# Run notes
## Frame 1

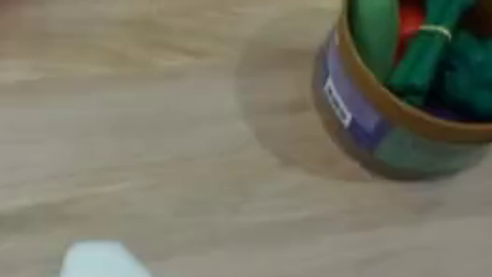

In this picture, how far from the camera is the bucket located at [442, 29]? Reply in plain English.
The bucket located at [442, 29] appears at a camera distance of 47.3 cm.

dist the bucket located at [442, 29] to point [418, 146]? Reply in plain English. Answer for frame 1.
The bucket located at [442, 29] and point [418, 146] are 8.3 cm apart.

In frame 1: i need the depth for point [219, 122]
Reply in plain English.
Measured from the camera, point [219, 122] is 51.2 cm away.

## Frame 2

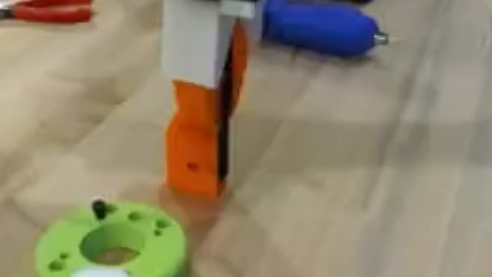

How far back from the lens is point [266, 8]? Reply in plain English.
Relative to the camera, point [266, 8] sits at a depth of 68.5 cm.

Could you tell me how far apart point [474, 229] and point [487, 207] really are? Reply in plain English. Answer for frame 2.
The straight-line distance between point [474, 229] and point [487, 207] is 3.1 cm.

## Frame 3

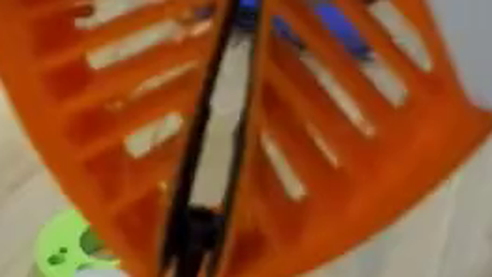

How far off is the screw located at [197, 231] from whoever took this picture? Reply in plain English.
The camera is separated from the screw located at [197, 231] by 14.1 cm.

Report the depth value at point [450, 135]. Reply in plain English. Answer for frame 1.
Looking through the camera, point [450, 135] is about 44.0 cm away.

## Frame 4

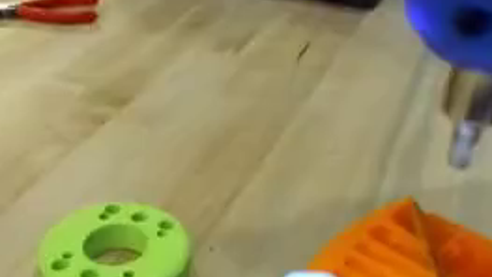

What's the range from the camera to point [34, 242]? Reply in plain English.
Looking through the camera, point [34, 242] is about 42.9 cm away.

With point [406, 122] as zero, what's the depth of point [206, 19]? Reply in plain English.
The camera's distance to point [206, 19] is greater than its distance to point [406, 122] by 17.8 cm.

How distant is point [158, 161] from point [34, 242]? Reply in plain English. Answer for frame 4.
In the real scene, point [34, 242] and point [158, 161] are separated by 11.8 cm, point to point.

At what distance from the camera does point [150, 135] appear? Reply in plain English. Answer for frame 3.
The distance from the camera to point [150, 135] is 54.0 cm.

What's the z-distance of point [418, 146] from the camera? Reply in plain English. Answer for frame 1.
Point [418, 146] appears at a camera distance of 46.1 cm.

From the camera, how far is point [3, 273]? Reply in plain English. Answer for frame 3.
The camera sees point [3, 273] at a depth of 39.8 cm.

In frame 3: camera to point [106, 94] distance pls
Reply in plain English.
From where the picture was taken, point [106, 94] is about 12.2 cm away.

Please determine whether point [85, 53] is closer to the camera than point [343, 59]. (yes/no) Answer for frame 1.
No.

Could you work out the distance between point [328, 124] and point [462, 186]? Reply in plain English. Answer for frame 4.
The direct distance between point [328, 124] and point [462, 186] works out to 12.5 cm.

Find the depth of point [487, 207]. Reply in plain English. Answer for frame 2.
Point [487, 207] appears at a camera distance of 47.5 cm.

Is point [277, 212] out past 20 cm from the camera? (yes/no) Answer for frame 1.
Yes.

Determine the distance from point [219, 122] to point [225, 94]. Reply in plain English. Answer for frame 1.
Point [219, 122] and point [225, 94] sit about 2.6 cm from each other.

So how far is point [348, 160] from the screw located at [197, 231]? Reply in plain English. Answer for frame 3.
Going straight from point [348, 160] to the screw located at [197, 231] covers 3.7 cm.

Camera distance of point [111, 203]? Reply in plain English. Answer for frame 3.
In camera coordinates, point [111, 203] has a depth of 13.2 cm.

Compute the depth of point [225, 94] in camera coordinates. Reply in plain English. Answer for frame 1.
In camera coordinates, point [225, 94] has a depth of 52.6 cm.

